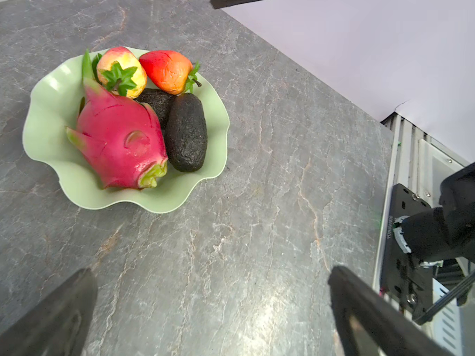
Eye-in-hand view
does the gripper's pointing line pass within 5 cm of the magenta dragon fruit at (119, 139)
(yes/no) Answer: no
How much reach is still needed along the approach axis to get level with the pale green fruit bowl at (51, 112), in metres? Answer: 0.19 m
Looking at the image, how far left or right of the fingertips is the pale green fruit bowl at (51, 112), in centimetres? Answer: left by 17 cm
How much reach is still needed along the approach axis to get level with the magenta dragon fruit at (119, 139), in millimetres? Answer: 147 mm
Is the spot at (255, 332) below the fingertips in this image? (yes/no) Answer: yes
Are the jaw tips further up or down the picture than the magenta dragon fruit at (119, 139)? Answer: down
